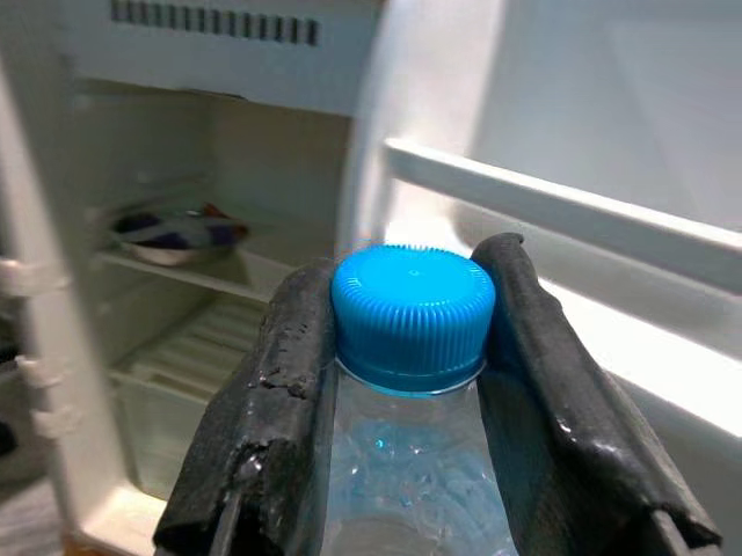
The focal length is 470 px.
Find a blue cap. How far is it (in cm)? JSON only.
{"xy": [413, 307], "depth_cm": 7.3}
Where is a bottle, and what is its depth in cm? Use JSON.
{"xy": [413, 485], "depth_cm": 10.1}
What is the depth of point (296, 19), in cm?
41.2
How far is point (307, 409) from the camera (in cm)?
6.0
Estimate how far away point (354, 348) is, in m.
0.078
